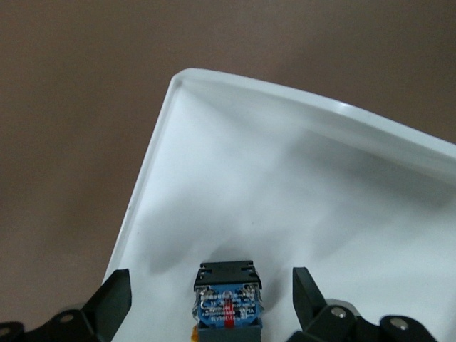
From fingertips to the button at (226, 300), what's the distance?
0.8 in
